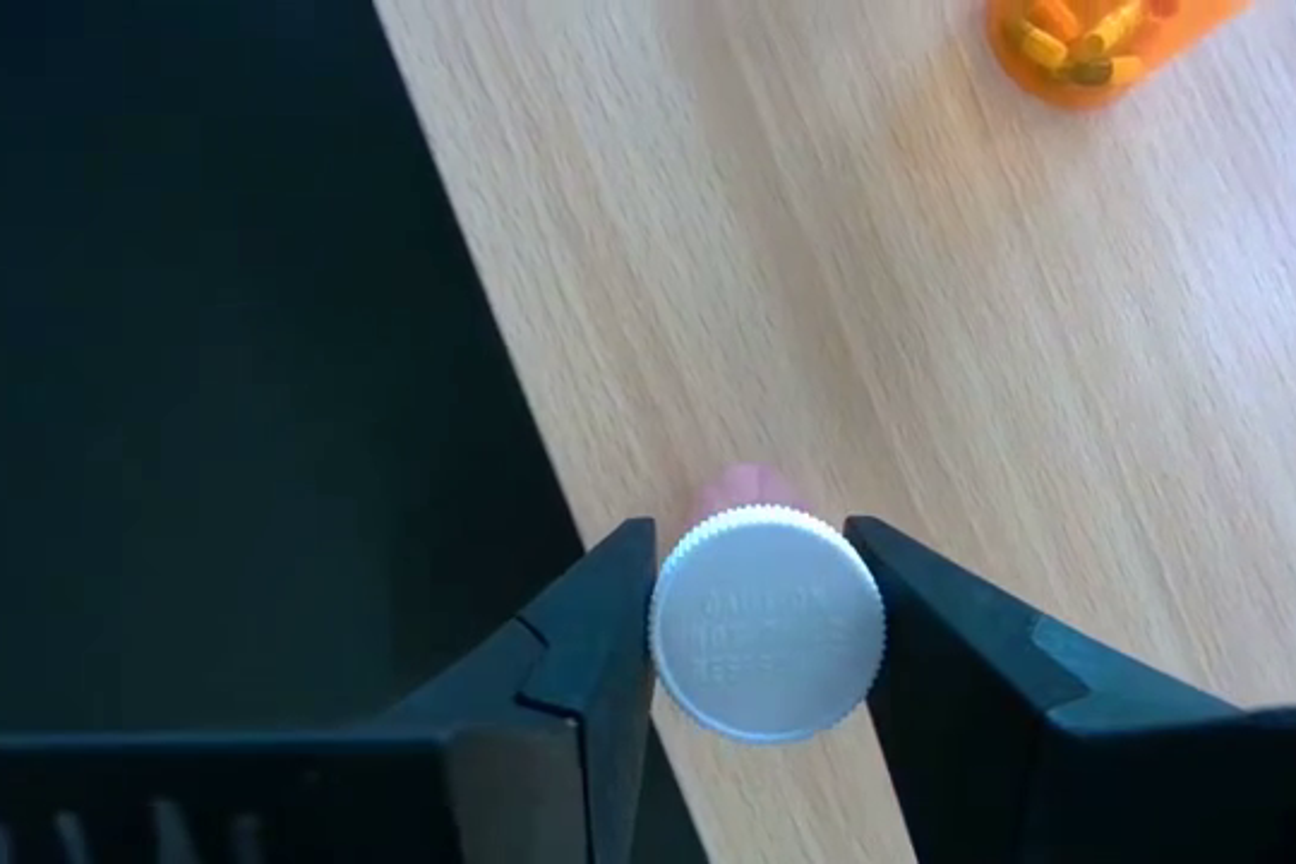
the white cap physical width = 3 cm
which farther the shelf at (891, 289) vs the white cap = The shelf
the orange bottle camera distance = 15 cm
